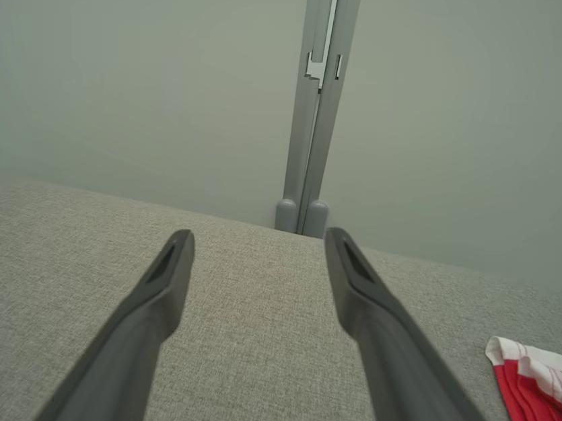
depth at the spot at (231, 339) - 195 millimeters.
depth to the spot at (521, 364) - 200 millimeters.
closer one (the spot at (509, 390), the spot at (75, 237)) - The spot at (509, 390).
viewer distance to the spot at (122, 192) - 631 millimeters.
